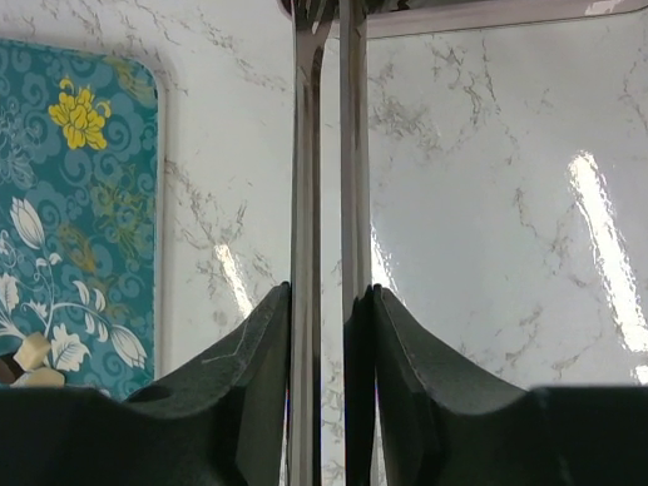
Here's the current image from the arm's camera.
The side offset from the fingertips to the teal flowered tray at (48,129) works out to 229 mm left.
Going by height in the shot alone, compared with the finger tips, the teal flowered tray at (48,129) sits higher.
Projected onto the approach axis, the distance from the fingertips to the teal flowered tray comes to 236 mm.
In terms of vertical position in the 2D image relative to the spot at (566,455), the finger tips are further up.
